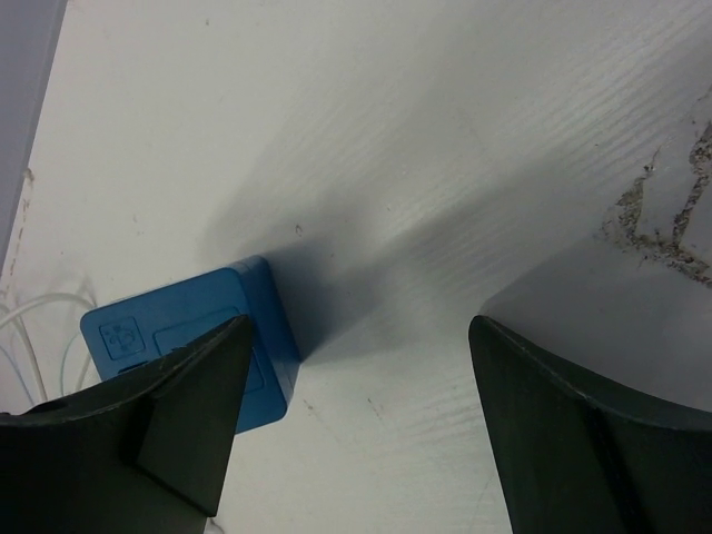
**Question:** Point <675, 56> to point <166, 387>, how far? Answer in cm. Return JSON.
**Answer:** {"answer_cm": 13.4}

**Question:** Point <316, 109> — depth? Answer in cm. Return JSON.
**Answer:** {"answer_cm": 16.4}

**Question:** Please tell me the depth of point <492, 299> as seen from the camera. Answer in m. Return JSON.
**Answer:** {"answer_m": 0.145}

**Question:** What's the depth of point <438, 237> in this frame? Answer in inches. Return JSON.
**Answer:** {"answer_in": 5.9}

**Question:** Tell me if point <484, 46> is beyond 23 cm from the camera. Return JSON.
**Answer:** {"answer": false}

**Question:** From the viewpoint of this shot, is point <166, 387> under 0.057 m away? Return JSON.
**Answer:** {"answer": false}

